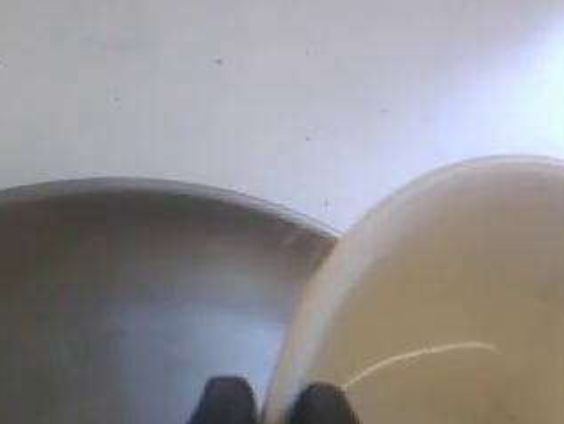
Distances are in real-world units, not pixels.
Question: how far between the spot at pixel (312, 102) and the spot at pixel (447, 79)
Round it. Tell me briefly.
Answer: Close to 6 cm.

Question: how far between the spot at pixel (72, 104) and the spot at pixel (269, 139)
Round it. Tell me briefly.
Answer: Close to 6 cm.

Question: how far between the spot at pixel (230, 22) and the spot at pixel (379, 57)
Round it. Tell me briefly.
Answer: Close to 5 cm.

